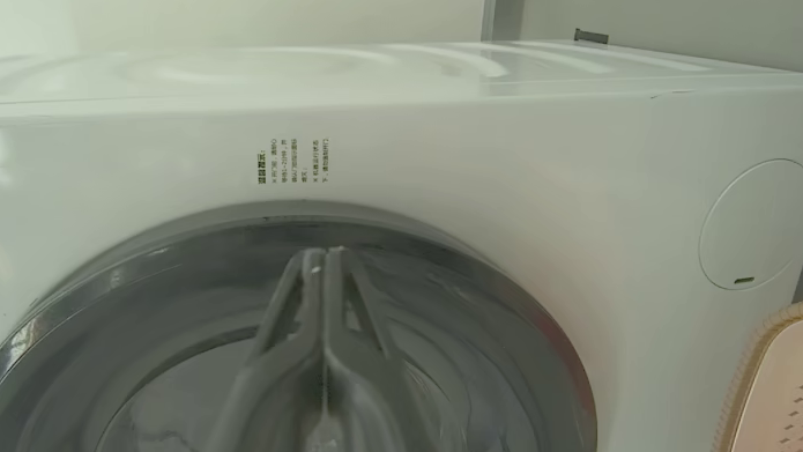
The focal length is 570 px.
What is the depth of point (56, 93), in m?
0.41
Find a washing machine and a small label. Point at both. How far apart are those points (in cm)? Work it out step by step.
Washing machine: pixel (7, 229), depth ~ 37.2 cm
Small label: pixel (295, 157), depth ~ 38.0 cm
Offset across the image ~ 19.5 cm
Depth offset = 38.0 - 37.2 = 0.8 cm
Distance = sqrt(offset across the image**2 + depth offset**2) = sqrt(19.5**2 + 0.8**2) = 19.5 cm
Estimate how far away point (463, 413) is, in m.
0.46
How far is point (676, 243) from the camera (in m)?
0.45
